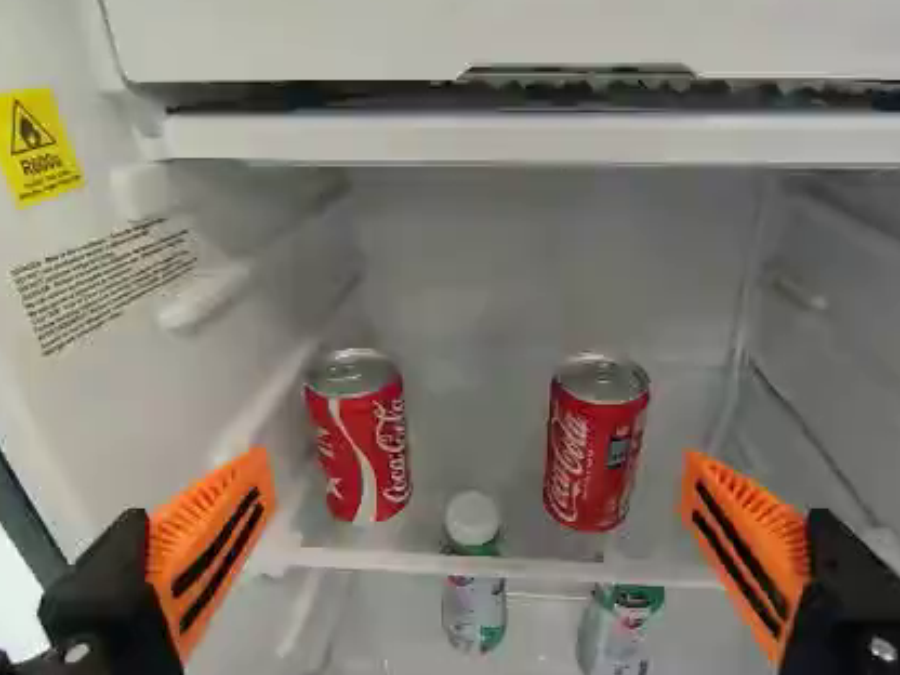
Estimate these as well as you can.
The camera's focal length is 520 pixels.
the red can at (598,407) grip opening = 5.2 cm.
the red can at (598,407) length estimate = 11.2 cm.
the fridge z-depth = 19.3 cm.
the fridge at (756,104) distance from the red can at (598,407) = 15.8 cm.
